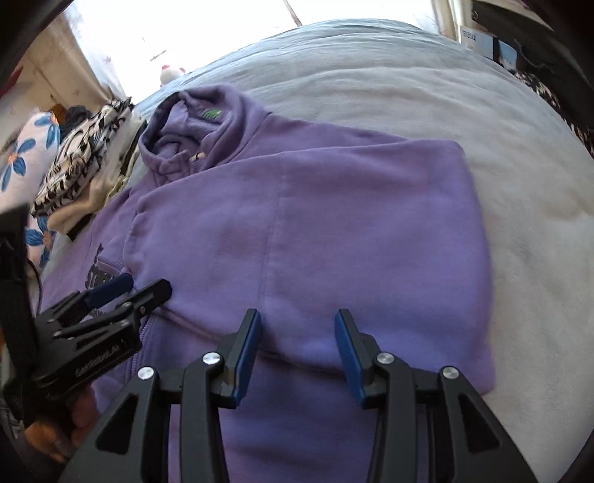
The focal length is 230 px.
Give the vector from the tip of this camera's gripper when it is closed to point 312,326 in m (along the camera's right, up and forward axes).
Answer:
(0.007, -0.003, -0.008)

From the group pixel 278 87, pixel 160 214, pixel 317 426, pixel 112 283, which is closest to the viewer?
pixel 317 426

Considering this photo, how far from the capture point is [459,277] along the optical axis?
106 mm

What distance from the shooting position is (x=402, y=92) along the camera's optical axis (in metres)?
0.219

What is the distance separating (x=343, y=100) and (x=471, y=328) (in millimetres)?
279

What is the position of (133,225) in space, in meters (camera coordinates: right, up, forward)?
(-0.186, 0.034, 0.208)

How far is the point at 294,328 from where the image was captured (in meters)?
0.122

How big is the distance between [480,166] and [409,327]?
0.165 meters

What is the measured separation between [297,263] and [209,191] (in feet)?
0.368

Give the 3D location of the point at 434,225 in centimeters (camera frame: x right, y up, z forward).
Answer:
(8.7, 1.9, 12.6)

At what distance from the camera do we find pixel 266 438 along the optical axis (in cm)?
9.7

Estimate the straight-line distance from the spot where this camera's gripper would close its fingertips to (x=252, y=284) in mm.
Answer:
39

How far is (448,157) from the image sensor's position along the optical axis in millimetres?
139

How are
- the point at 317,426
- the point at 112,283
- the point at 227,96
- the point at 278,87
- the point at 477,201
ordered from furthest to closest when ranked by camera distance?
1. the point at 278,87
2. the point at 227,96
3. the point at 112,283
4. the point at 477,201
5. the point at 317,426

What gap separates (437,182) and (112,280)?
292 millimetres

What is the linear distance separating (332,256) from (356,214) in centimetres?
3.5

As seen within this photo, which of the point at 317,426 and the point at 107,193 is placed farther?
the point at 107,193

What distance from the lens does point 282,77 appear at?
320 millimetres

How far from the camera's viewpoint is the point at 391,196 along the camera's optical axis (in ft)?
0.479

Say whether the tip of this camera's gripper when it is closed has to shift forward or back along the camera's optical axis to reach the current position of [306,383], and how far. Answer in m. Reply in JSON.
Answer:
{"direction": "back", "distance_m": 0.019}

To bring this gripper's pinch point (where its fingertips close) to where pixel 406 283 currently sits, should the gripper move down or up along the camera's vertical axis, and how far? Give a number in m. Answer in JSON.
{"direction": "up", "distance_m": 0.021}

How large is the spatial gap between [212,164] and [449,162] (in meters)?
0.227

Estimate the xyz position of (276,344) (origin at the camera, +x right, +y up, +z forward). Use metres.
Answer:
(-0.012, -0.049, 0.120)

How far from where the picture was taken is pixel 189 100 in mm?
299

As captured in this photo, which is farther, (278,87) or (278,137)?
(278,87)

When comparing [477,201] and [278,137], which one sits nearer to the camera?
[477,201]

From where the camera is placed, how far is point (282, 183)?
17.4cm
